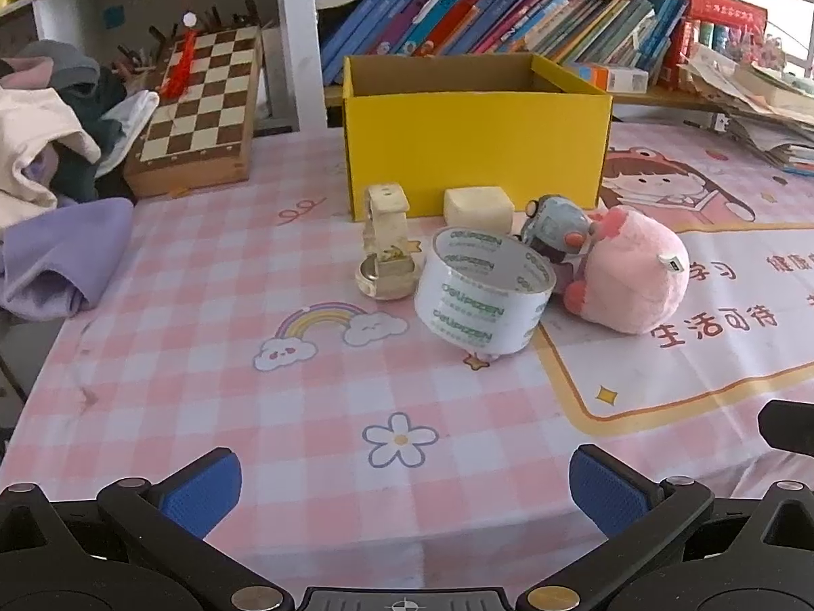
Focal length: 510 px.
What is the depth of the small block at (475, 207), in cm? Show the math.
Physical size ≈ 6.1 cm
Endpoints: (443, 203), (514, 212)
Apparent size = √((514 − 443)² + (212 − 203)²) = 72 px
Distance = focal length × physical size / apparent size = 510 × 6.1 / 72 = 43.2 cm
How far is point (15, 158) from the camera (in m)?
0.34
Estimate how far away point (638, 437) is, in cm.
26.3
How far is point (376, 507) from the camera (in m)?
0.24
